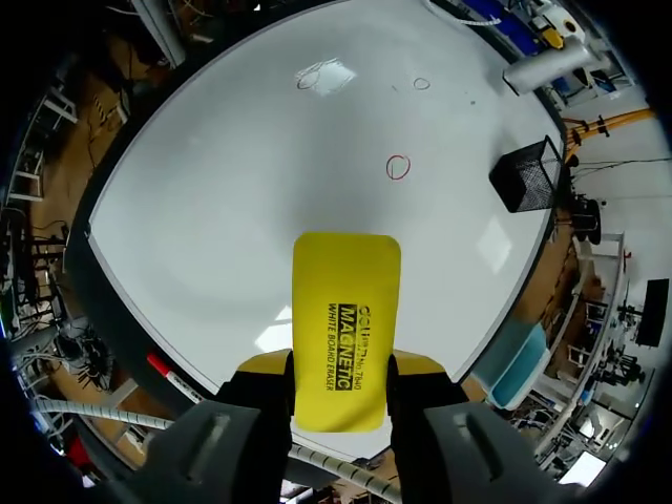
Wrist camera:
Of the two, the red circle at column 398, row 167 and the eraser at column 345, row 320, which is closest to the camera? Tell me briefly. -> The eraser, by the look of it.
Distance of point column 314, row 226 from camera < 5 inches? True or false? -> False.
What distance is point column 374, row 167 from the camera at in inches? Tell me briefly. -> 8.9 inches.
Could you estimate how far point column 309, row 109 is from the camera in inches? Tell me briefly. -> I'd say 8.3 inches.
